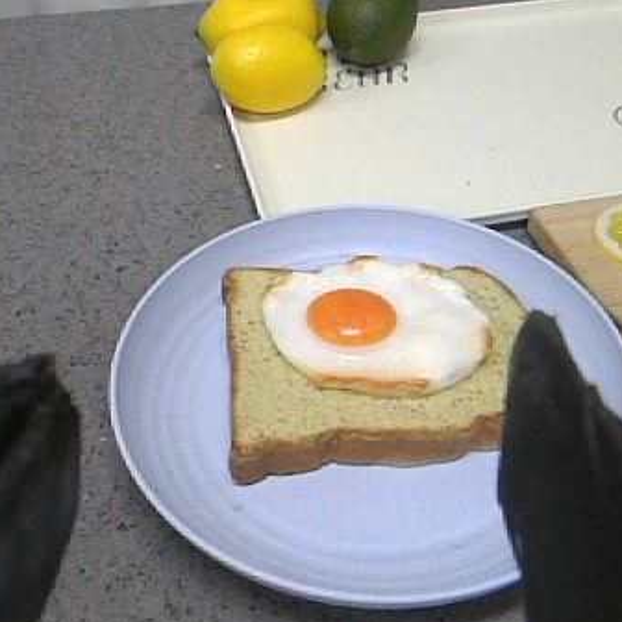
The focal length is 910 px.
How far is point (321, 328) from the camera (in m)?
0.401
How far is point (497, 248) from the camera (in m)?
0.457
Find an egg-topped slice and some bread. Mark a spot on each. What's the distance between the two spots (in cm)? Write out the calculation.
Egg-topped slice: pixel (374, 326), depth ≈ 39.9 cm
Bread: pixel (293, 424), depth ≈ 37.2 cm
Difference in the image plane ≈ 5.1 cm
Depth difference = 39.9 - 37.2 = 2.7 cm
Total distance = √(difference in the image plane² + depth difference²) = √(5.1² + 2.7²) = 5.8 cm
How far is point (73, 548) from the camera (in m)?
0.354
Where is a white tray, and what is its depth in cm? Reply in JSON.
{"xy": [515, 110], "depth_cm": 62.1}
